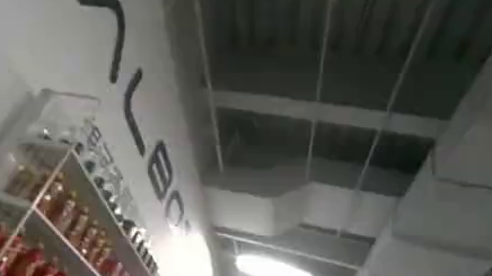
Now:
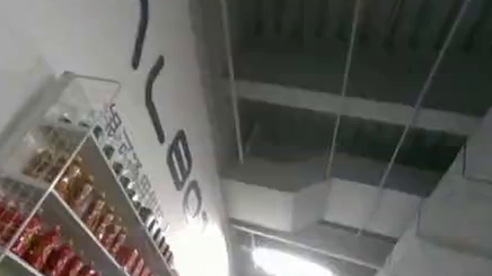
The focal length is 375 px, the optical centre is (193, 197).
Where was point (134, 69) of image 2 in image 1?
[113, 83]
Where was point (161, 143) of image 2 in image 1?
[142, 155]
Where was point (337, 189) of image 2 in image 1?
[316, 193]
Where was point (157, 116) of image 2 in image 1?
[137, 128]
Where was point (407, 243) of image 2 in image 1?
[384, 243]
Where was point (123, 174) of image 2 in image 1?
[105, 187]
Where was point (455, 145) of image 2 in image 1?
[424, 148]
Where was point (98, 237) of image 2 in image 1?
[82, 252]
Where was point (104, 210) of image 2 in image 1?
[87, 225]
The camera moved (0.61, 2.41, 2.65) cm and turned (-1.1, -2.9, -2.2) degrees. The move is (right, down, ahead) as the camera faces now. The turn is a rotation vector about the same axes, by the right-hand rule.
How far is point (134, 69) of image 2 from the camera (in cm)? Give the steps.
Same point in image 1: (113, 83)
Lens distortion: small
Without the rotation = (113, 83) rotated by (1.1, 2.9, 2.2) degrees = (137, 74)
Disparity in y = 74 - 69 = 5 px, too small to triangulate
Estimated depth: about 253.2 cm
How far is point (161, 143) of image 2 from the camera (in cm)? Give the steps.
Same point in image 1: (142, 155)
Lens distortion: small
Without the rotation = (142, 155) rotated by (1.1, 2.9, 2.2) degrees = (163, 146)
Disparity in y = 146 - 143 = 3 px, too small to triangulate
Estimated depth: about 326.3 cm
